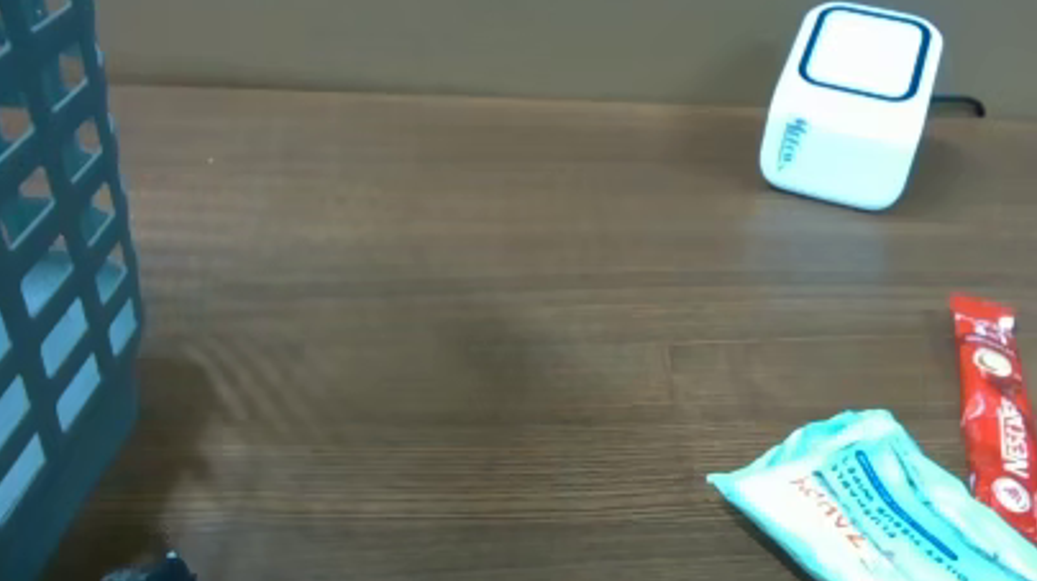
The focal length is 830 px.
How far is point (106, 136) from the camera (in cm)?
26.7
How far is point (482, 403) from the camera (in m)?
0.349
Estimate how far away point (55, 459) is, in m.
0.255
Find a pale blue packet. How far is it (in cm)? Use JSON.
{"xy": [935, 577], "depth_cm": 26.7}
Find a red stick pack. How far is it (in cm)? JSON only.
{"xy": [999, 423], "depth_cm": 34.9}
